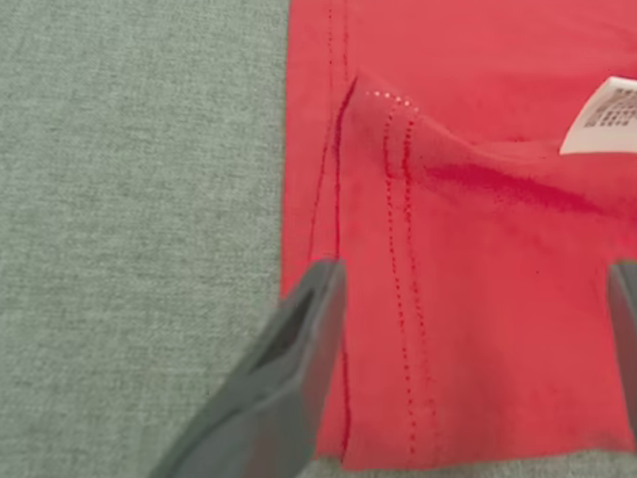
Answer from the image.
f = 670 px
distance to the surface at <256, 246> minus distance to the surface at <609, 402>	0.02 metres.
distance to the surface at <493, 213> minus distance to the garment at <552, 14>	-0.06 metres.
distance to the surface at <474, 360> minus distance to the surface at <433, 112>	-0.04 metres.
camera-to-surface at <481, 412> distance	0.14 metres.
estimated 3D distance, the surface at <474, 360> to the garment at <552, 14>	0.14 metres.
